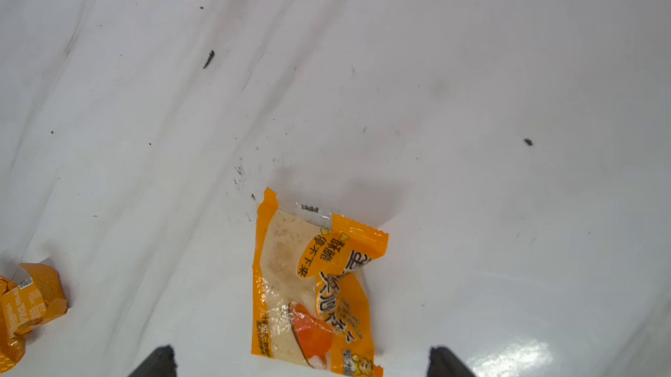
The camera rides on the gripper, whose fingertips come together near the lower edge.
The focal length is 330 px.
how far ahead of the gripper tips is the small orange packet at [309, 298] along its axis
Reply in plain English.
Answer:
For the fingertips to be even with the small orange packet at [309, 298], the arm must advance 2.5 in.
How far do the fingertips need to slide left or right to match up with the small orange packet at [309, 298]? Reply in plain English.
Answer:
To line the gripper up with the small orange packet at [309, 298], it needs to move 0.3 in right.
